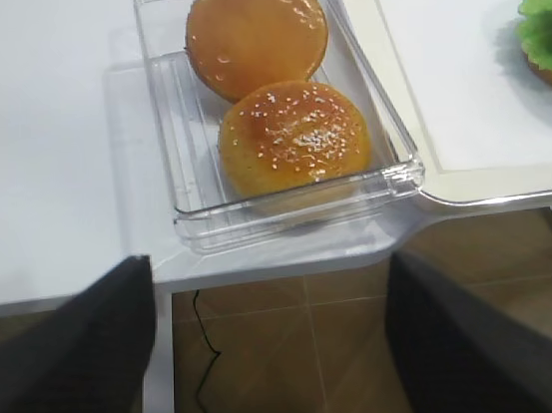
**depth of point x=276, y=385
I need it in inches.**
Estimated at 38.2 inches.

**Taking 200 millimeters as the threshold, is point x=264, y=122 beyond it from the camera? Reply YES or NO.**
YES

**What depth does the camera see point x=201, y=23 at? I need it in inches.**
It's about 12.8 inches away.

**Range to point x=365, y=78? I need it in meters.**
0.307 meters, roughly.

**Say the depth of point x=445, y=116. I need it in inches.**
Approximately 13.5 inches.

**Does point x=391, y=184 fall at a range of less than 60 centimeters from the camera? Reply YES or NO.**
YES

